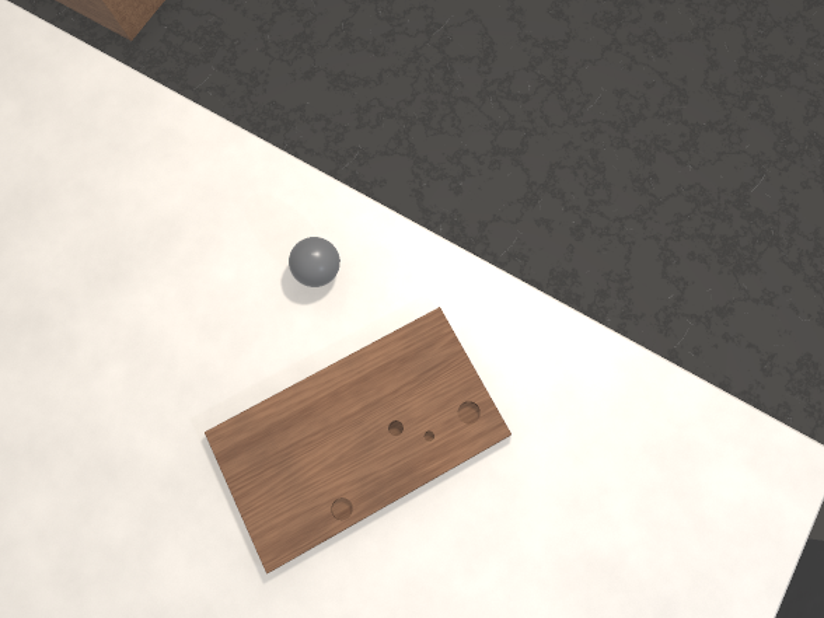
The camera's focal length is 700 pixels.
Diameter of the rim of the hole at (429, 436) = 0.8 cm
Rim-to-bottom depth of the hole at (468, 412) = 0.7 cm
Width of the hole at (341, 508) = 1.6 cm
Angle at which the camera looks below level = 75 degrees
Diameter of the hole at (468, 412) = 1.7 cm
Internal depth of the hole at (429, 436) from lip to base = 0.6 cm
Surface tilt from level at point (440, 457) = 0 degrees
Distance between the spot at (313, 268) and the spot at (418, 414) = 13.6 cm
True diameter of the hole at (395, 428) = 1.1 cm
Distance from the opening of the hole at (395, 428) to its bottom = 0.9 cm
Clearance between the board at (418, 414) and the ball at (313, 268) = 5.8 cm
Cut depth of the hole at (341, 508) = 0.5 cm
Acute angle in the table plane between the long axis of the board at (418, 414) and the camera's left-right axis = 28 degrees
